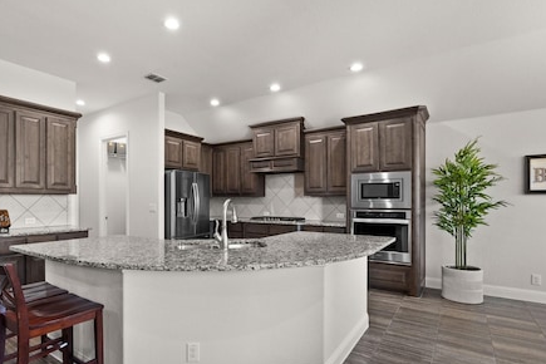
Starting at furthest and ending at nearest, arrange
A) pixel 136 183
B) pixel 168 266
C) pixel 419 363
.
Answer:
pixel 136 183, pixel 419 363, pixel 168 266

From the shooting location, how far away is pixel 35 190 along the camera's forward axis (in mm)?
3557

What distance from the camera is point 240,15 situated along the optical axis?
2929 mm

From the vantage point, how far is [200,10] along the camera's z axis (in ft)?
9.22

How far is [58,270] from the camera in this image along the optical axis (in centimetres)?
219

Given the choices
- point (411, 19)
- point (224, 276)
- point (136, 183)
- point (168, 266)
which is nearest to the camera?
point (168, 266)

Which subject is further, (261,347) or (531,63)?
(531,63)

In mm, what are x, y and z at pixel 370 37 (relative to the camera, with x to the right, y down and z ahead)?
(924, -1416, 3467)

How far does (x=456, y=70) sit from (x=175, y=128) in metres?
4.35

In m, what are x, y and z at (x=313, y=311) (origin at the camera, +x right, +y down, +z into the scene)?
(0.25, 0.86, 2.12)

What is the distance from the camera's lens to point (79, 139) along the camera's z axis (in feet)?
18.7

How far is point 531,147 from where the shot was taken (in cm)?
441

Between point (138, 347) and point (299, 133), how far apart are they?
4052 mm

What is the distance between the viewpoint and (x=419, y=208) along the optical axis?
4.49m

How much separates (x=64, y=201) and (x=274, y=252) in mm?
3667

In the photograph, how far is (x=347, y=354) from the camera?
8.31ft

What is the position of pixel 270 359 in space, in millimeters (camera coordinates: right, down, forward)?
(-28, 1154, 2039)

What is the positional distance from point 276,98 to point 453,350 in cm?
385

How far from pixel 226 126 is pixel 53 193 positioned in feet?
10.3

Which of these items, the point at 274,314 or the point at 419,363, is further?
the point at 419,363

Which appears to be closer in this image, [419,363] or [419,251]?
[419,363]

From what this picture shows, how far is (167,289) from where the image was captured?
1.87m

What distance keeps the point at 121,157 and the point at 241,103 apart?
3.13 meters
